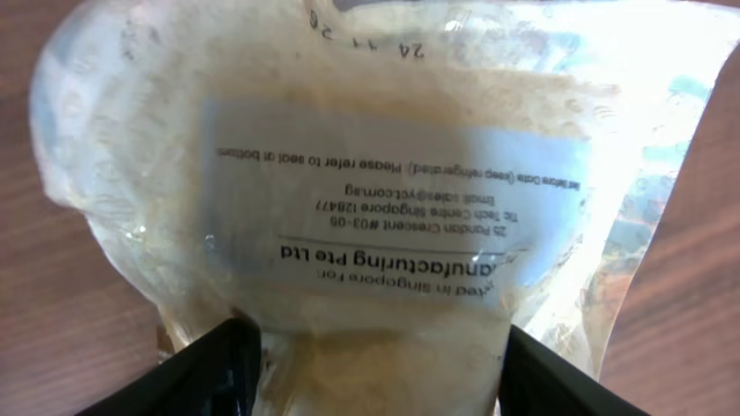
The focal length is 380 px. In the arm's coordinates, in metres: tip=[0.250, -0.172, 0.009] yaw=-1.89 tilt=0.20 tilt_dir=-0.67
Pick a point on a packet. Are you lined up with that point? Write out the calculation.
Packet: at (350, 171)
Where the gripper would land: (367, 342)
Offset right in the image ~ -0.004 m
Offset up in the image ~ 0.044 m
Image right, in the arm's axes = (cos(yaw), sin(yaw)) = (cos(-1.89), sin(-1.89)) = (-0.314, -0.949)
Image up, in the arm's axes = (-sin(yaw), cos(yaw)) = (0.949, -0.314)
Move = offset right * image right + offset up * image up = -0.004 * (-0.314, -0.949) + 0.044 * (0.949, -0.314) = (0.043, -0.010) m
Goal = tip + move = (0.250, -0.172) + (0.043, -0.010) = (0.293, -0.182) m
Distance to move = sqrt(0.043**2 + (-0.010)**2) = 0.044 m
Lined up (within 0.02 m)? 0.044 >= 0.02, so no
